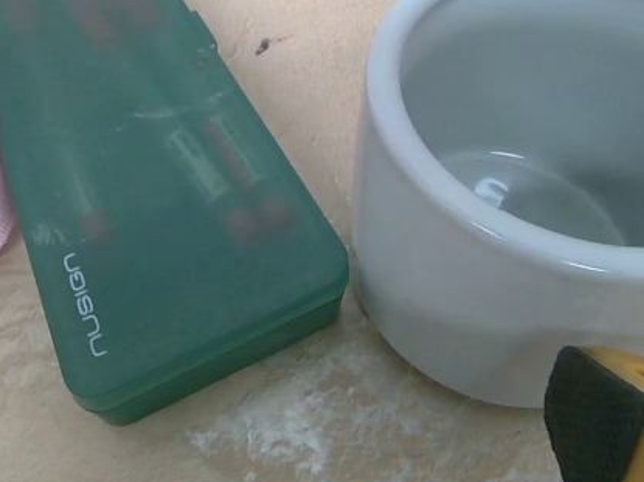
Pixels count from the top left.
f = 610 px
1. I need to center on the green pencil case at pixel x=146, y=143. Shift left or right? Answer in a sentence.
With respect to the fingers, the green pencil case at pixel x=146, y=143 is located on the left.
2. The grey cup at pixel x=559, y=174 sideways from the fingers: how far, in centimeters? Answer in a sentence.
Lining my fingers up with the grey cup at pixel x=559, y=174 takes a sideways move of 8.4 centimeters right.
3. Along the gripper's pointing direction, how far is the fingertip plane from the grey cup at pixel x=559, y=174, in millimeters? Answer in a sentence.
The approach-axis offset between the TCP and the grey cup at pixel x=559, y=174 is 79 millimeters.
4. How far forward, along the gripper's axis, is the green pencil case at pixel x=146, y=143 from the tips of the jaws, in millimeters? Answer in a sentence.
The approach-axis offset between the TCP and the green pencil case at pixel x=146, y=143 is 70 millimeters.
